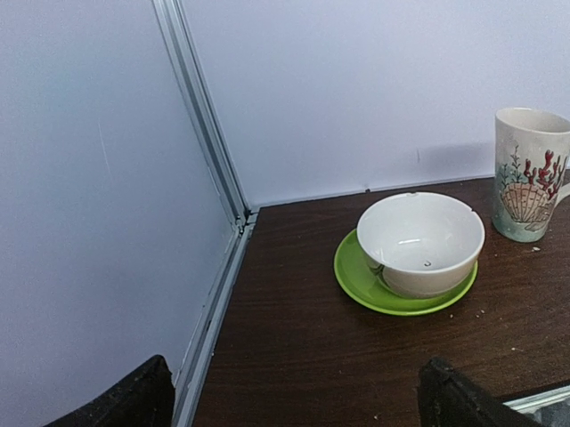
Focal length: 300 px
1. Is the gripper's horizontal pixel coordinate smaller or larger than the shell-patterned mug seen at (533, 137)'s, when x is measured from the right edge of the camera image?
larger
2. Which side of the image centre has room free of the shell-patterned mug seen at (533, 137), right or left?
left
